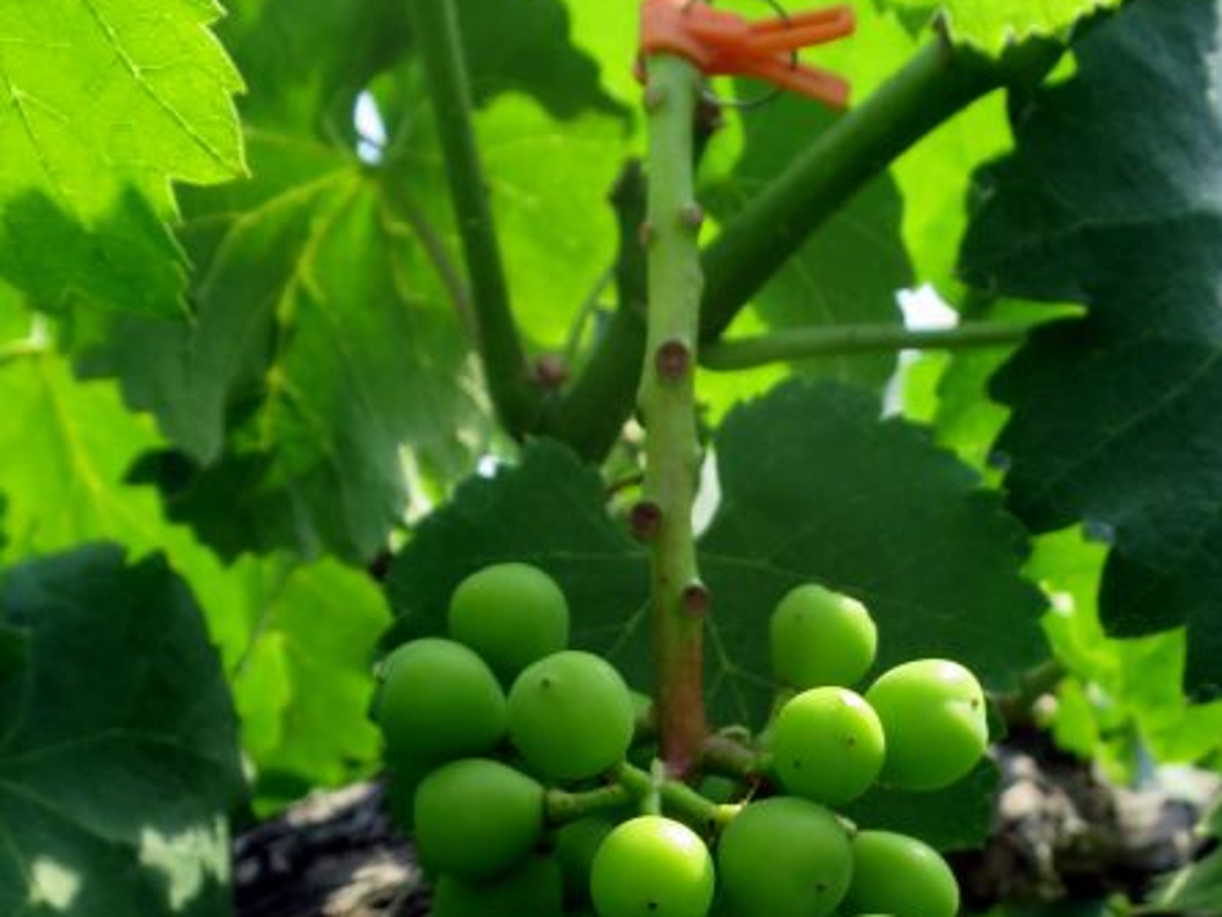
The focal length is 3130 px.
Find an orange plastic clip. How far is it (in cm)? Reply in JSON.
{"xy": [745, 39], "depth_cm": 47.4}
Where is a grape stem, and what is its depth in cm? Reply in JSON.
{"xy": [671, 347], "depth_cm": 41.7}
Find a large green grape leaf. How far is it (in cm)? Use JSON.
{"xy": [1179, 388], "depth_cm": 51.1}
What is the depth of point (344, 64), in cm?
66.3
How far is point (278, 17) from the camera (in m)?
0.654
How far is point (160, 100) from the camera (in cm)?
45.0
